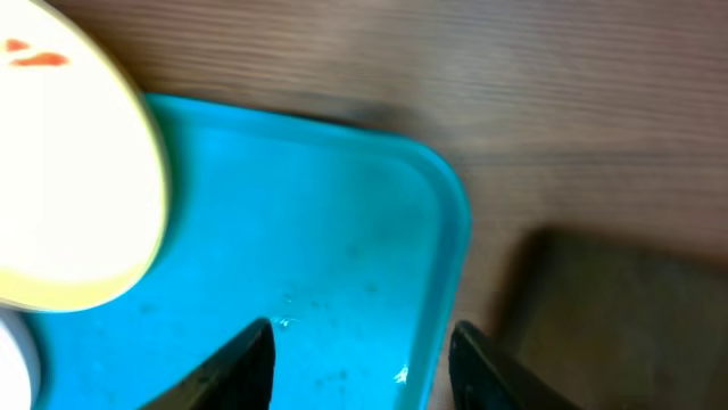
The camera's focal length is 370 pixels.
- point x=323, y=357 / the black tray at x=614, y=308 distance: 0.181 meters.
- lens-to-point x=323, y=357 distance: 0.243 meters.
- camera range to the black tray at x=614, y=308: 0.216 meters.
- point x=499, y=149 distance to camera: 0.202 meters.
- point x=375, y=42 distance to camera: 0.194 meters.
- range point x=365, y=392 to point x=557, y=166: 0.187 meters.
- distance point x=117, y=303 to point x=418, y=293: 0.200 meters.
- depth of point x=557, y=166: 0.202 meters.
